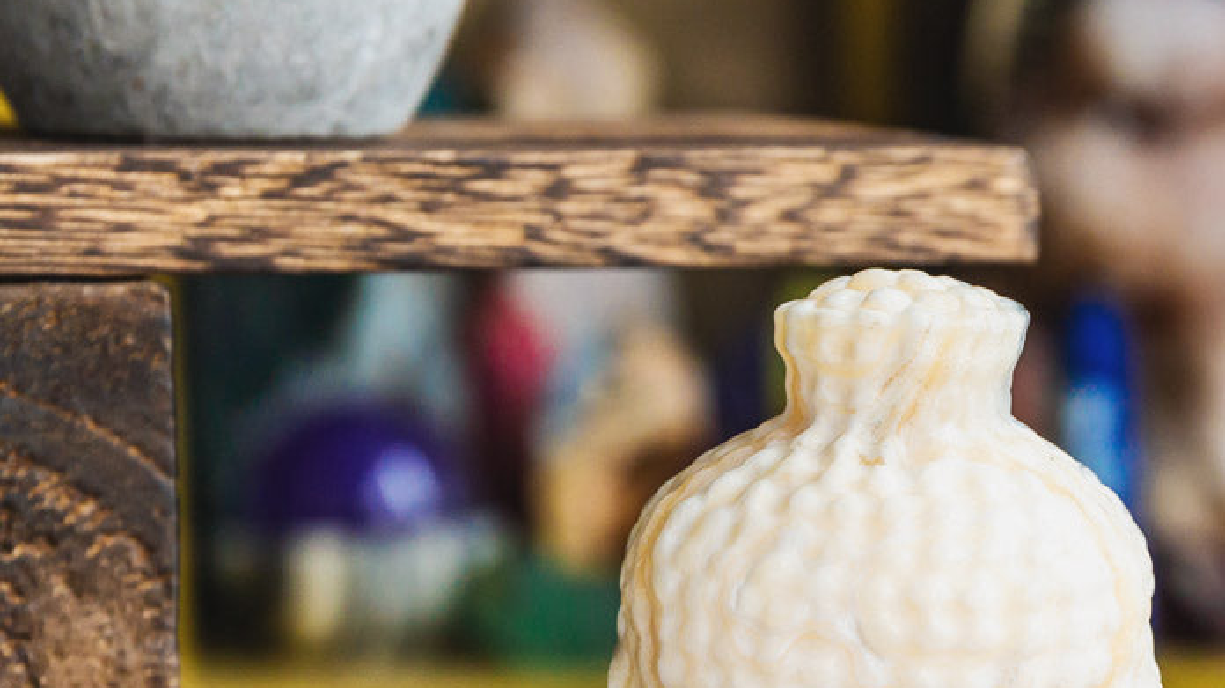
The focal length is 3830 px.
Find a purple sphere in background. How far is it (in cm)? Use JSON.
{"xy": [358, 472], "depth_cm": 94.7}
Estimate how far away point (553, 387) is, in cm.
98.1
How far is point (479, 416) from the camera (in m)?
0.997
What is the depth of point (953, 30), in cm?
105.1
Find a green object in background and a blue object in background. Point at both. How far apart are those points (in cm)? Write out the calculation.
Green object in background: pixel (542, 613), depth ~ 96.6 cm
Blue object in background: pixel (1102, 396), depth ~ 96.0 cm
Offset in the image plane ~ 15.1 cm
Depth offset = 96.6 - 96.0 = 0.6 cm
Straight-line distance = sqrt(offset in the image plane**2 + depth offset**2) = sqrt(15.1**2 + 0.6**2) = 15.1 cm
